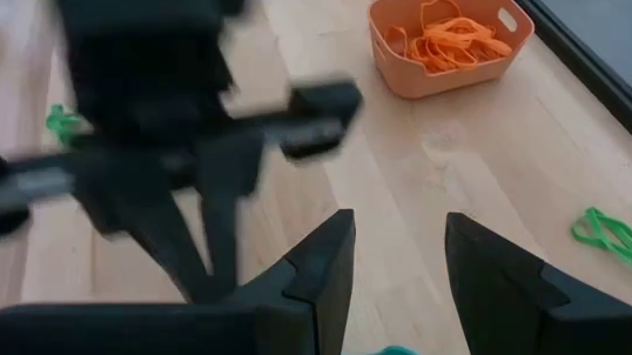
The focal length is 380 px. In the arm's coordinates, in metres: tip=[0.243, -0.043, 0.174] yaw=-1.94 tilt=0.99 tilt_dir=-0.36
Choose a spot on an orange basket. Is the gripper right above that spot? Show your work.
Orange basket: at (486, 5)
Where the gripper would land: (387, 347)
Offset right in the image ~ 0.116 m
Offset up in the image ~ 0.334 m
Image right, in the arm's axes = (cos(yaw), sin(yaw)) = (cos(-1.94), sin(-1.94)) = (-0.361, -0.933)
Image up, in the arm's axes = (-sin(yaw), cos(yaw)) = (0.933, -0.361)
Move = offset right * image right + offset up * image up = 0.116 * (-0.361, -0.933) + 0.334 * (0.933, -0.361) = (0.270, -0.229) m
Goal = tip + move = (0.243, -0.043) + (0.270, -0.229) = (0.513, -0.272) m
Length of the move = sqrt(0.270**2 + (-0.229)**2) = 0.354 m
Lined up (within 0.02 m)? 0.354 >= 0.02, so no
